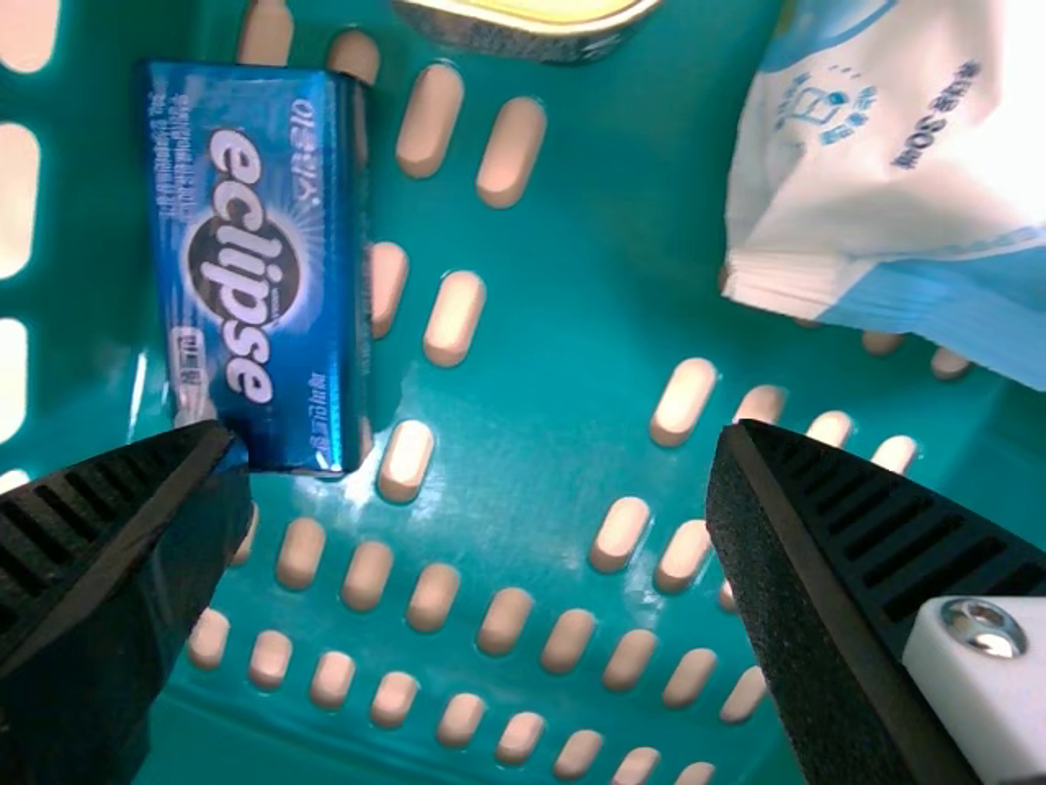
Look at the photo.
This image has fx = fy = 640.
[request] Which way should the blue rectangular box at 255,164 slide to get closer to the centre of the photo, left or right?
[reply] right
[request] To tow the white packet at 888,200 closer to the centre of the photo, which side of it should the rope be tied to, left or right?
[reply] left
